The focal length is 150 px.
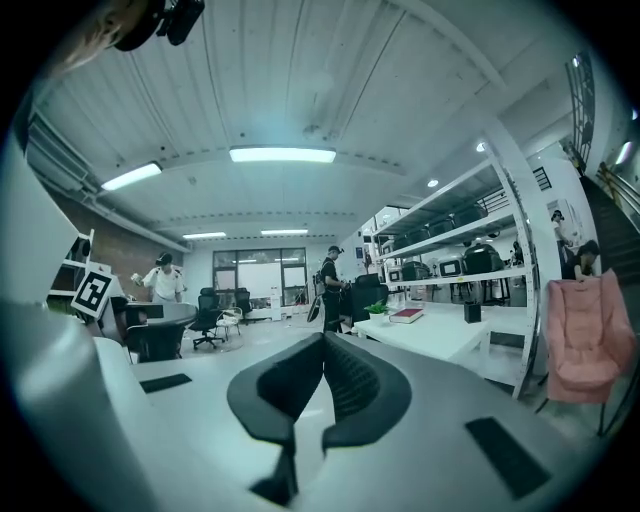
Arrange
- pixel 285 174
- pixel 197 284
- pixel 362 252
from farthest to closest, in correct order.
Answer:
1. pixel 362 252
2. pixel 197 284
3. pixel 285 174

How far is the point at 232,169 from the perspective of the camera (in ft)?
6.810

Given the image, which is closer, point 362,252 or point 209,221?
point 209,221

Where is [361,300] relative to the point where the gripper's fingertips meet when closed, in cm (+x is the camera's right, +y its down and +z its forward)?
(52.3, 49.2, 181.6)

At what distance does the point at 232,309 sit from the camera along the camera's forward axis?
15.180ft

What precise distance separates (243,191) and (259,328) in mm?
3629

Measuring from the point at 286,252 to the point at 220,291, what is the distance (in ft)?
9.511

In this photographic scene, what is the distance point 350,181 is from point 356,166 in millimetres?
692

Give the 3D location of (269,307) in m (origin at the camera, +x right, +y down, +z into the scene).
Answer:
(-1.922, 1.762, 5.207)

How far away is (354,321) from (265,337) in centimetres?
244.9

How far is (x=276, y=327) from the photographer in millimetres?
4077

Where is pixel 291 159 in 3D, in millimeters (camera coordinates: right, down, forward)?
(-375, -1215, 1630)

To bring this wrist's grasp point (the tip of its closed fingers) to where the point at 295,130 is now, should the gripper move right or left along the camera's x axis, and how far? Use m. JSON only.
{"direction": "left", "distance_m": 0.333}

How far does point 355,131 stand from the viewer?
1645 mm

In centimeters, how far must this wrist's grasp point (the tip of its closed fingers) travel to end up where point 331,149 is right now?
200.0

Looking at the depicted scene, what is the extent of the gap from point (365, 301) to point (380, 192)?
100.86 inches

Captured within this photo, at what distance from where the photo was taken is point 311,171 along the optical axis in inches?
95.52

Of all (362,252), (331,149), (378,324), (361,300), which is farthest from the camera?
(362,252)

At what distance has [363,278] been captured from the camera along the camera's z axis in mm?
1976

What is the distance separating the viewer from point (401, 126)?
1.509 m

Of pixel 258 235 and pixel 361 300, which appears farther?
pixel 258 235

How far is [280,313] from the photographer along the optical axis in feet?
16.547

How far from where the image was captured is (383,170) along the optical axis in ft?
7.153

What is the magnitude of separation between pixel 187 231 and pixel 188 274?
72.83 inches

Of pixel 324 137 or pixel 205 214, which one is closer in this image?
pixel 324 137

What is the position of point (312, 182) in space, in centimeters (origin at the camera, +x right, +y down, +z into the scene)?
(-19.0, -148.2, 273.3)

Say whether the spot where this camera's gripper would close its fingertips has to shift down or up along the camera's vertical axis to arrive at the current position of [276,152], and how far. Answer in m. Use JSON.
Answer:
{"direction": "up", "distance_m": 1.278}
